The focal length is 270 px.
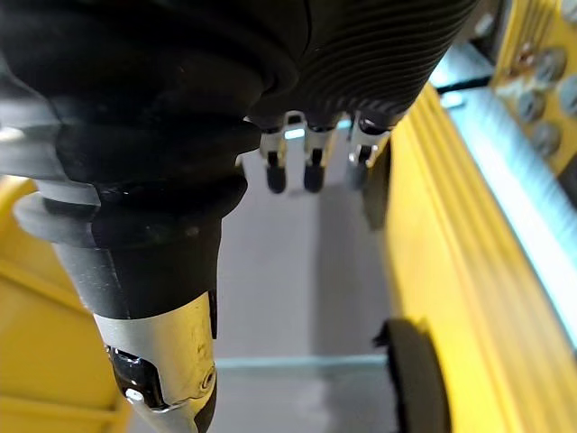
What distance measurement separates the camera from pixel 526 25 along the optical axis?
71.0cm

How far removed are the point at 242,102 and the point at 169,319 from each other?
5.8cm

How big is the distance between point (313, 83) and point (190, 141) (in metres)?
0.051

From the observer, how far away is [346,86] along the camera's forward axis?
8.7cm

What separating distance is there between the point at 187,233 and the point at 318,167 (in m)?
0.121

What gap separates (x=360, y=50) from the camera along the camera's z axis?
0.074 metres

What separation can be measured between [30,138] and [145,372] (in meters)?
0.066

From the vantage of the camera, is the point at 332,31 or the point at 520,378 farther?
the point at 520,378

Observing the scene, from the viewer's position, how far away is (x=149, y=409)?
0.086 metres

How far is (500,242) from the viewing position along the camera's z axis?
283mm

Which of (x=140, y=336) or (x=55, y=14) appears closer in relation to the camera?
(x=55, y=14)

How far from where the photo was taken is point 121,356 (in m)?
0.078

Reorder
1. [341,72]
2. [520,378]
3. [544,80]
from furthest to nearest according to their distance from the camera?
[544,80] > [520,378] > [341,72]

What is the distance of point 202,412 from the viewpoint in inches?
3.73

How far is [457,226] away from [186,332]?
30.5 centimetres

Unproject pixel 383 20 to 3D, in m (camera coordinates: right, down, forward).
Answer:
(0.024, -0.050, 0.066)

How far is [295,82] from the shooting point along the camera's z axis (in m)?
0.072

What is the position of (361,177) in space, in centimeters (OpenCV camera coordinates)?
(5.0, -3.2, 17.3)

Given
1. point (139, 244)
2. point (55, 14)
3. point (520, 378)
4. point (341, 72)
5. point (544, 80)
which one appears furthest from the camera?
point (544, 80)

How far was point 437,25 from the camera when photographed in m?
0.069

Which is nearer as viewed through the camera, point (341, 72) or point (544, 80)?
point (341, 72)

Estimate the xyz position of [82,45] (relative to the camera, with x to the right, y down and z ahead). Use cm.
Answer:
(-2.7, -2.5, 3.7)

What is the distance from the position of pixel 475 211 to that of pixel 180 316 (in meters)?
0.337
